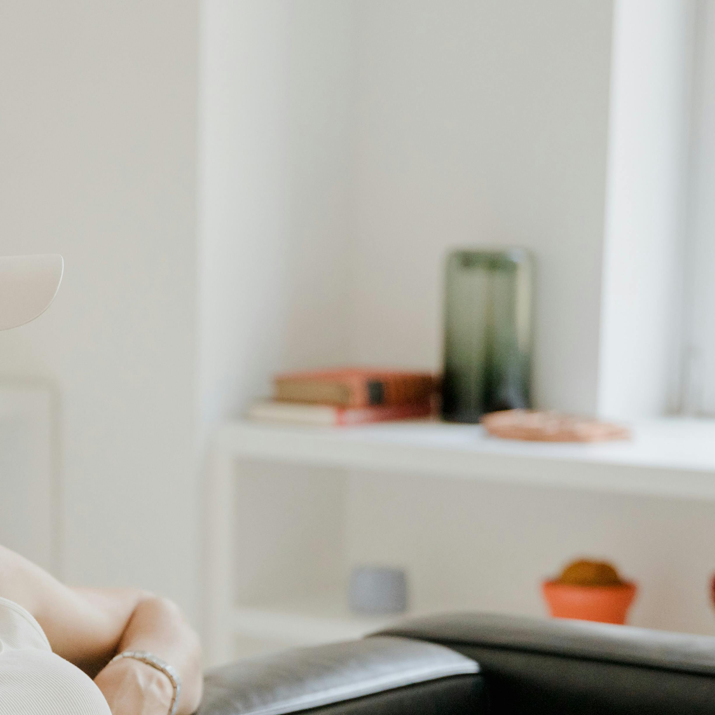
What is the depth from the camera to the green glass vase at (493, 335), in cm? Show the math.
Edges: (481, 249), (477, 421)
Actual span parallel to the image plane ≈ 29.5 cm
Span in the image = √((481 - 477)² + (421 - 249)²) = 172 px
Focal length ≈ 1870 px
Distance = focal length × actual span / span in the image = 1870 × 29.5 / 172 = 320.7 cm
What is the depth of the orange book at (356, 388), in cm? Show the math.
Edges: (273, 386), (438, 386)
Actual span parallel to the image plane ≈ 28.5 cm
Span in the image = 438 - 273 = 165 px
Distance = focal length × actual span / span in the image = 1870 × 28.5 / 165 = 323.0 cm
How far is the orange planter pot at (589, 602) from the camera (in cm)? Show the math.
Edges: (543, 595), (635, 596)
Actual span parallel to the image plane ≈ 14.6 cm
Span in the image = √((635 - 543)² + (596 - 595)²) = 92 px
Distance = focal length × actual span / span in the image = 1870 × 14.6 / 92 = 296.8 cm
